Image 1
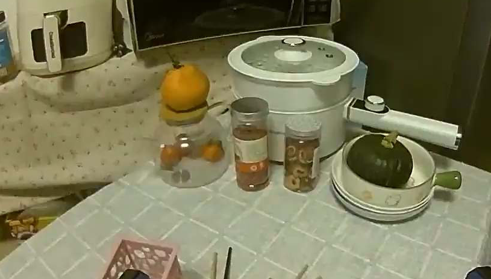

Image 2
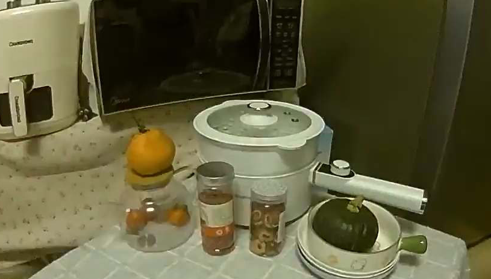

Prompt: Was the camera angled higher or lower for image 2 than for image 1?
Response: higher

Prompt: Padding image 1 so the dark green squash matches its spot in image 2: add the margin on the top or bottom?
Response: top

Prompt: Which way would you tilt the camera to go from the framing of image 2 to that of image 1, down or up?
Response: down

